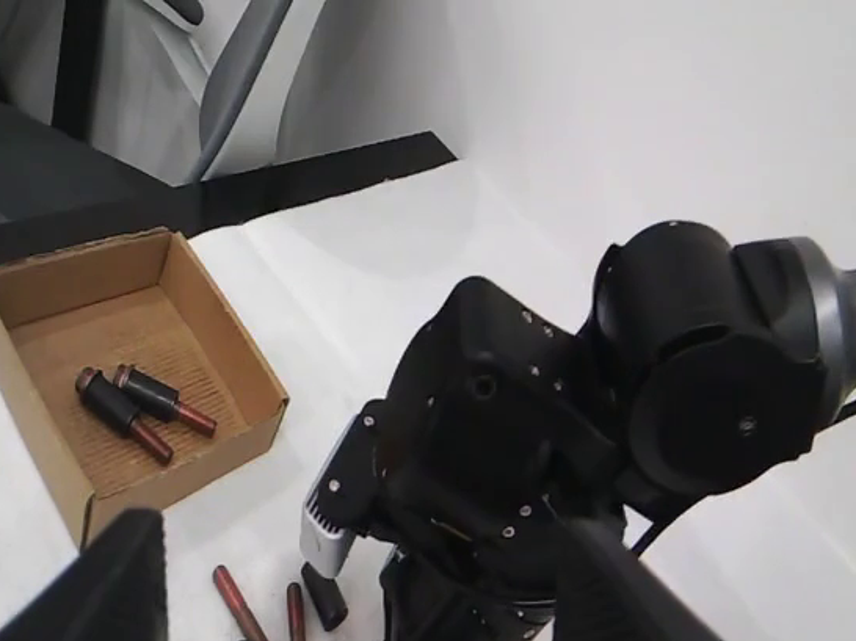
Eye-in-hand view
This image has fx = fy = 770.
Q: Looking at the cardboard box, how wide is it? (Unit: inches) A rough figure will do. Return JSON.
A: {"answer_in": 5}
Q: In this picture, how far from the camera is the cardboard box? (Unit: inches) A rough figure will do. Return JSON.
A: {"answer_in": 20}
